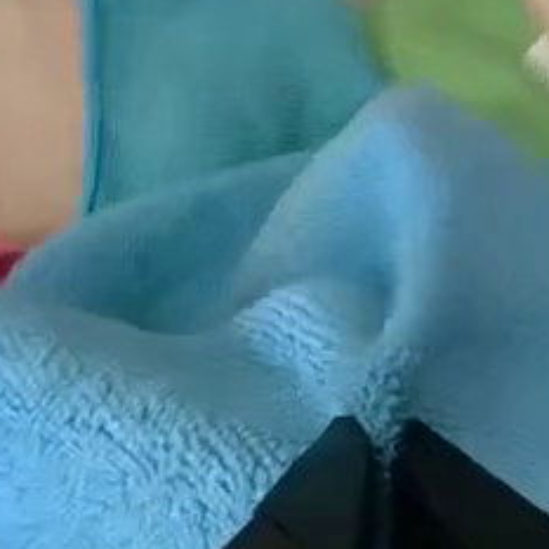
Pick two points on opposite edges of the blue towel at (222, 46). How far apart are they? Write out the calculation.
Real size: about 7.9 cm
Opposite edges: (85, 51), (365, 42)
Size in the image = sqrt((365 - 85)^2 + (51 - 42)^2) = 280 px
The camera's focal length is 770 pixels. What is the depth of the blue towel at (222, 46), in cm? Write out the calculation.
Depth = focal length * real size / size in the image = 770 * 7.9 / 280 = 21.7 cm
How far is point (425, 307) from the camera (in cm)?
12.2
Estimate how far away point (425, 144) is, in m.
0.138
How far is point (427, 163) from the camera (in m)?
0.135
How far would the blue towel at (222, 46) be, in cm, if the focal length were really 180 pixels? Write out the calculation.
Depth = focal length * real size / size in the image = 180 * 7.9 / 280 = 5.1 cm
